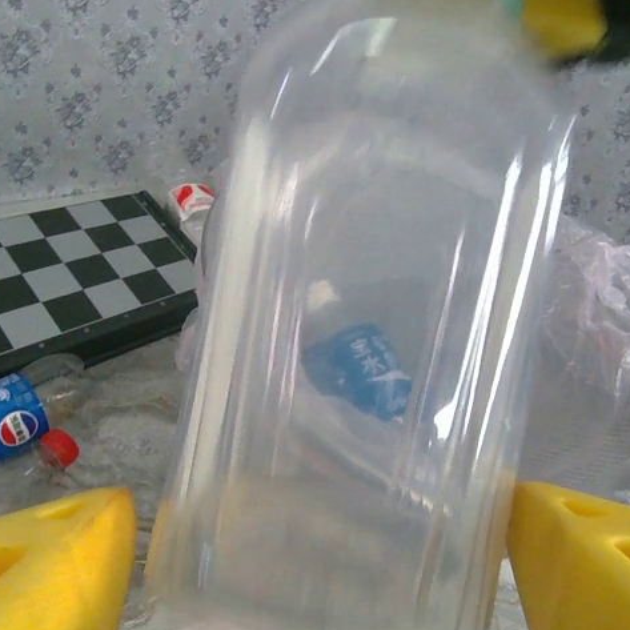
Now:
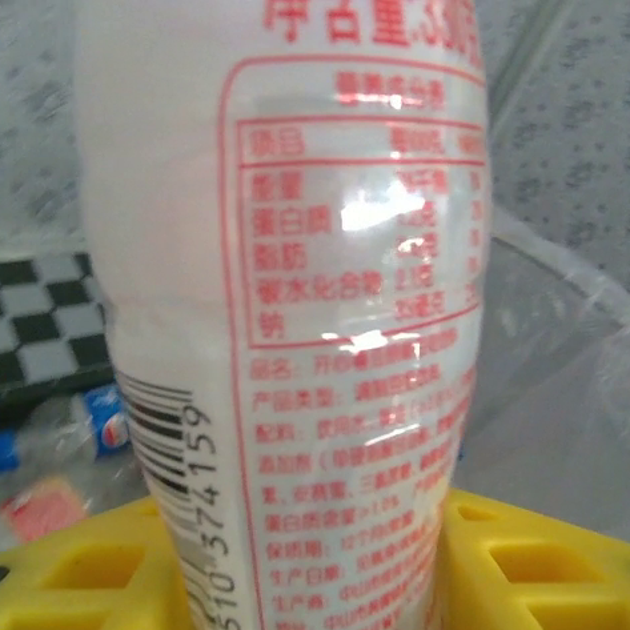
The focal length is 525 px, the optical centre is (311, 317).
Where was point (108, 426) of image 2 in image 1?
[5, 423]
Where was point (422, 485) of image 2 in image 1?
moved
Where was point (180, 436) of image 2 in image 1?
out of view
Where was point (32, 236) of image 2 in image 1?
out of view
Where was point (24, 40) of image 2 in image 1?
out of view
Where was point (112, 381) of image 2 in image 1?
[7, 371]
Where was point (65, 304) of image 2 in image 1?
out of view
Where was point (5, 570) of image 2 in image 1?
on the gripper
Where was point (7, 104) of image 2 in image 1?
out of view
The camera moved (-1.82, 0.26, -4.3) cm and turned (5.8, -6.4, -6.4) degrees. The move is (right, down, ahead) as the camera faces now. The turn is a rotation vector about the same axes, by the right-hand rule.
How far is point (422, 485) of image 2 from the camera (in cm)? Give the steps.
Same point in image 1: it moved, so can't triangulate
Estimated depth ≈ 6.2 cm
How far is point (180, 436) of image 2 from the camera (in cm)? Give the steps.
Same point in image 1: out of view, so can't triangulate
Estimated depth ≈ 5.5 cm
